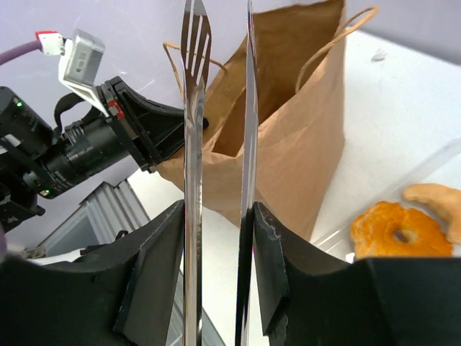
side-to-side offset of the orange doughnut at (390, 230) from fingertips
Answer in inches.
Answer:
right: 10
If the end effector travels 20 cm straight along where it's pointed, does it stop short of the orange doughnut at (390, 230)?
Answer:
No
